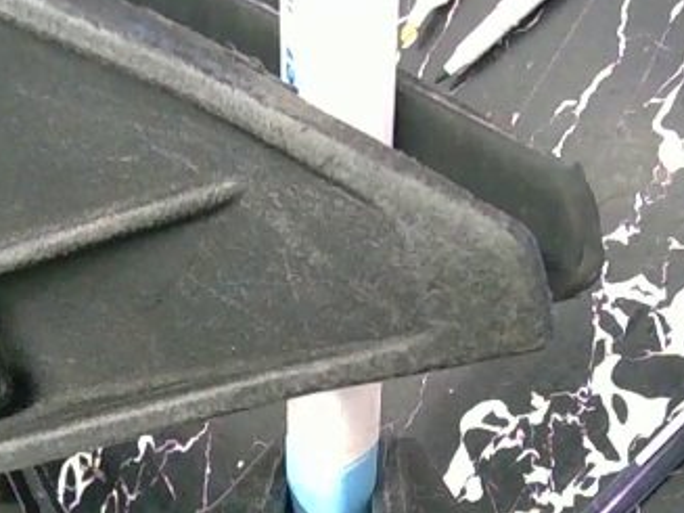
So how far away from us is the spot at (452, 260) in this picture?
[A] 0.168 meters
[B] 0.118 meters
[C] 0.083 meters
C
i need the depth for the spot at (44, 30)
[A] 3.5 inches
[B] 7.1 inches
A
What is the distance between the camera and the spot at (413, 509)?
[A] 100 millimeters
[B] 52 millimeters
A
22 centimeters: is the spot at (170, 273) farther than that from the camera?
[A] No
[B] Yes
A
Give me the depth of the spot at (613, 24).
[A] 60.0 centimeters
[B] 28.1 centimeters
B
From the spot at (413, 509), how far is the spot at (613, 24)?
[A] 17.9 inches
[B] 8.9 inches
B
